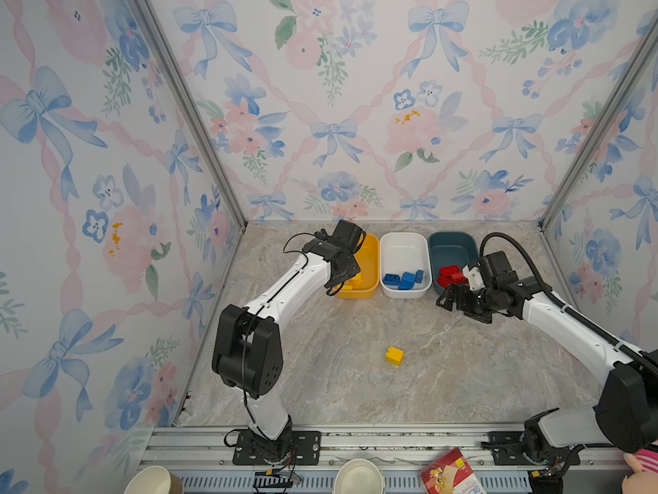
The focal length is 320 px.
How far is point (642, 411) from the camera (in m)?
0.424
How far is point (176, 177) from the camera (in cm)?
87.0
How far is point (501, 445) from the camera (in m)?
0.756
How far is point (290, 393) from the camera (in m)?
0.837
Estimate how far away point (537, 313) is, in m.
0.572
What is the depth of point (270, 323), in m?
0.472
